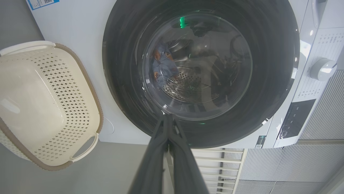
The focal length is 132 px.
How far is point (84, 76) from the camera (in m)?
0.380
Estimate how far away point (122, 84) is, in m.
0.355
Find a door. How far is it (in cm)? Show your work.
Pixel: (269, 107)
Edge pixels: (104, 74), (291, 74)
Size in the image = 291 - 104 = 187 px
Real size ≈ 44.1 cm
Depth = focal length · real size / size in the image = 132 · 44.1 / 187 = 31.1 cm
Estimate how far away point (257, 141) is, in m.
0.430
